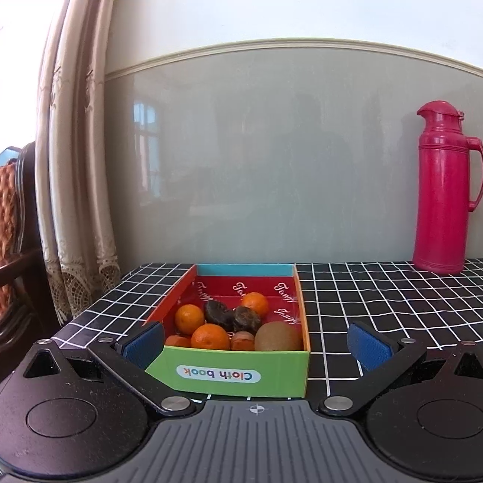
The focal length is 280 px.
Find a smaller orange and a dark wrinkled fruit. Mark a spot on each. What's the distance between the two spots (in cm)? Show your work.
Smaller orange: pixel (211, 336), depth: about 28.6 cm
Dark wrinkled fruit: pixel (248, 321), depth: about 33.9 cm
Gap across the image: about 3.9 cm
Depth gap = 33.9 - 28.6 = 5.3 cm
Total distance = sqrt(gap across the image^2 + depth gap^2) = sqrt(3.9^2 + 5.3^2) = 6.6 cm
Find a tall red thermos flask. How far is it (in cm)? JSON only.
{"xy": [446, 205], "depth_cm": 49.0}
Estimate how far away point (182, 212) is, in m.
0.675
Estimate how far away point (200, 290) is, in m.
0.471
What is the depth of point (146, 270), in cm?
61.9
